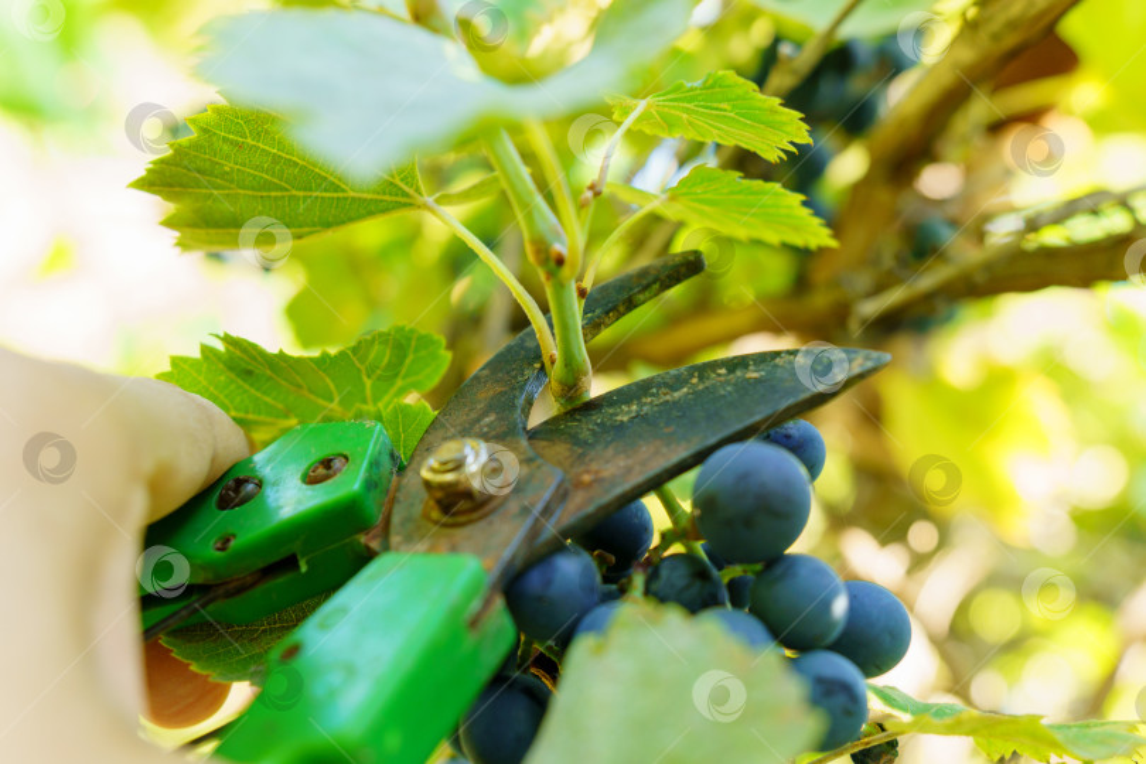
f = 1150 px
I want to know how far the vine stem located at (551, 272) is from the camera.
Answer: ~15cm
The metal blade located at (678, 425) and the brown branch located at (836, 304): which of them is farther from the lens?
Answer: the brown branch
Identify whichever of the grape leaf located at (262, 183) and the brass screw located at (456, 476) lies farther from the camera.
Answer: the grape leaf
